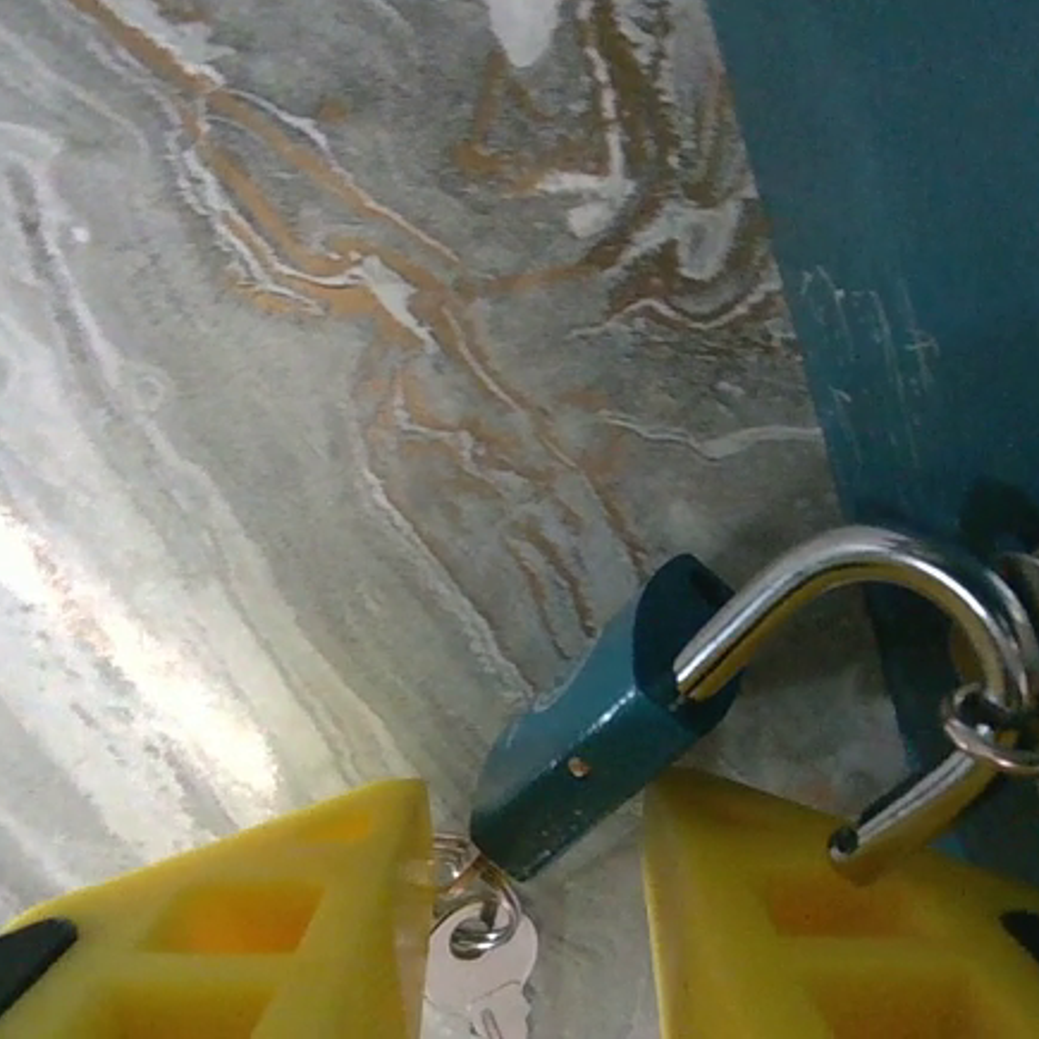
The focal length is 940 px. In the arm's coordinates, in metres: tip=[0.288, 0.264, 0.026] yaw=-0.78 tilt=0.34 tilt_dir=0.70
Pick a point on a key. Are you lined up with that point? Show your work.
Key: at (481, 980)
Where the gripper would land: (539, 819)
Gap right in the image ~ -0.007 m
Gap up in the image ~ -0.025 m
Image right, in the arm's axes = (cos(yaw), sin(yaw)) = (cos(-0.78), sin(-0.78)) = (0.711, -0.703)
Image up, in the arm's axes = (-sin(yaw), cos(yaw)) = (0.703, 0.711)
Move = gap right * image right + gap up * image up = -0.007 * (0.711, -0.703) + (-0.025) * (0.703, 0.711) = (-0.023, -0.013) m
Goal = tip + move = (0.288, 0.264) + (-0.023, -0.013) = (0.265, 0.251) m
Length of the move = sqrt((-0.023)**2 + (-0.013)**2) = 0.026 m
Lined up (within 0.02 m)? 0.026 >= 0.02, so no
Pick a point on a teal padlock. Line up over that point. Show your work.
Teal padlock: at (586, 739)
Where the gripper would land: (539, 819)
Gap right in the image ~ 0.004 m
Gap up in the image ~ 0.013 m
Image right, in the arm's axes = (cos(yaw), sin(yaw)) = (cos(-0.78), sin(-0.78)) = (0.711, -0.703)
Image up, in the arm's axes = (-sin(yaw), cos(yaw)) = (0.703, 0.711)
Move = gap right * image right + gap up * image up = 0.004 * (0.711, -0.703) + 0.013 * (0.703, 0.711) = (0.012, 0.006) m
Goal = tip + move = (0.288, 0.264) + (0.012, 0.006) = (0.300, 0.270) m
Length of the move = sqrt(0.012**2 + 0.006**2) = 0.013 m
Lined up already (within 0.02 m)? 0.013 < 0.02, so yes
